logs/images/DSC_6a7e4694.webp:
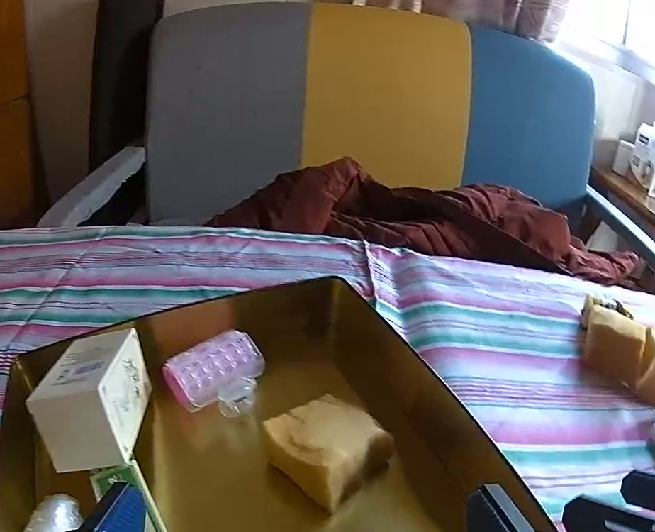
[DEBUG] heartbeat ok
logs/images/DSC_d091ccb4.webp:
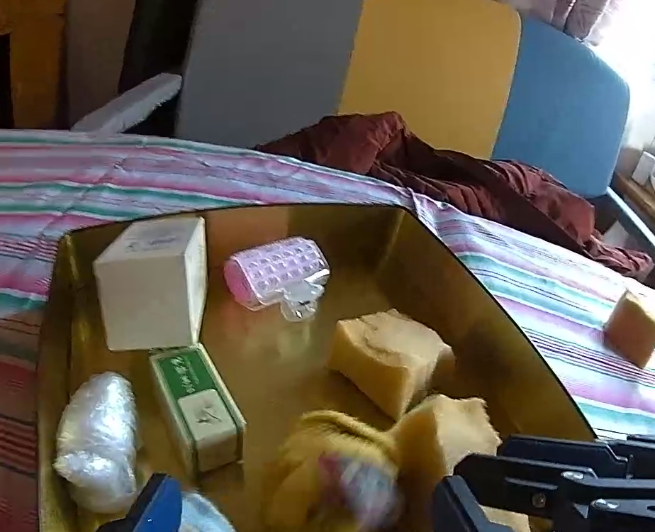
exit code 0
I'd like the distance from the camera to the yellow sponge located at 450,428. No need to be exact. 18 centimeters
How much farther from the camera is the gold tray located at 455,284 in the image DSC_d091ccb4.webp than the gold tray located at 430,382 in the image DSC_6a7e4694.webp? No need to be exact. 5 centimeters
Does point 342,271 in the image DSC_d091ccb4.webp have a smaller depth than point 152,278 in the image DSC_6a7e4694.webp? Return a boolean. true
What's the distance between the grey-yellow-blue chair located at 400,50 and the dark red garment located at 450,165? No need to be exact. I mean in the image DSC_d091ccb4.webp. 43 centimeters
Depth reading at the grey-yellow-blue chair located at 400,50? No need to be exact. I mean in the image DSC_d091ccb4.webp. 92 centimeters
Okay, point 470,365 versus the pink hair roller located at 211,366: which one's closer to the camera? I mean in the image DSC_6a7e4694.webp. the pink hair roller located at 211,366
